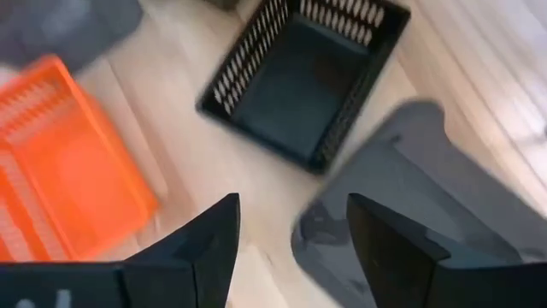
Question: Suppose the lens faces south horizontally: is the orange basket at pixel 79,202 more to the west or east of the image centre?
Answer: east

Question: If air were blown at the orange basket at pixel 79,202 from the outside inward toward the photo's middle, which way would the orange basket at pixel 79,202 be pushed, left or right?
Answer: right

